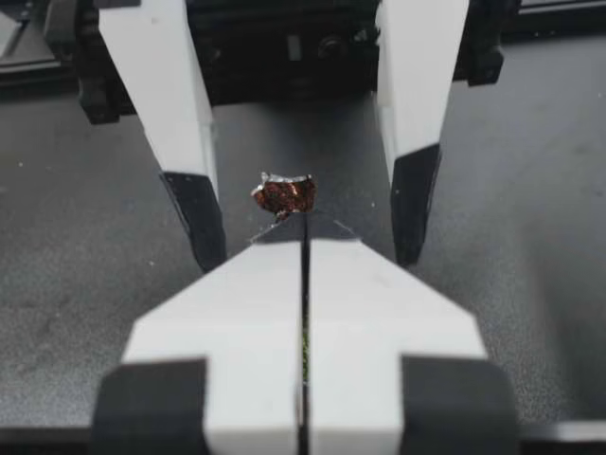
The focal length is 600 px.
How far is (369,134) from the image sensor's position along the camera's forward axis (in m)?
0.486

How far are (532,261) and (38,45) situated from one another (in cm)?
53.1

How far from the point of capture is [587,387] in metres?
0.336

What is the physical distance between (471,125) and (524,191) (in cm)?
7.9

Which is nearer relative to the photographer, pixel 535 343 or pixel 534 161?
pixel 535 343

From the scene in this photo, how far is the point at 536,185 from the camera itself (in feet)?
1.423

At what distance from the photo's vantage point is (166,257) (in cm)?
42.4

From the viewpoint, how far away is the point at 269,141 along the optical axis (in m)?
0.492

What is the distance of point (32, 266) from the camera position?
43.2 cm

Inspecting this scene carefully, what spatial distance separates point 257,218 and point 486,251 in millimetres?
161

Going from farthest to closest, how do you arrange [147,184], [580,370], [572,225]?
[147,184] > [572,225] > [580,370]

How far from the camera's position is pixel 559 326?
0.361m

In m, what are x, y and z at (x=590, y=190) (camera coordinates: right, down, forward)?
(0.205, -0.033, 0.426)

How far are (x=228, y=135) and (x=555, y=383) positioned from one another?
30.9 cm

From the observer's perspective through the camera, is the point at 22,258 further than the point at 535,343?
Yes

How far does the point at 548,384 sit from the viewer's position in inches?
13.35

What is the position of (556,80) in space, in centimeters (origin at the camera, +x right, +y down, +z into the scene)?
(21.6, -13.2, 50.8)

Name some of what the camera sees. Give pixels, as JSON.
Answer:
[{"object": "candy", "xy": [284, 194]}]
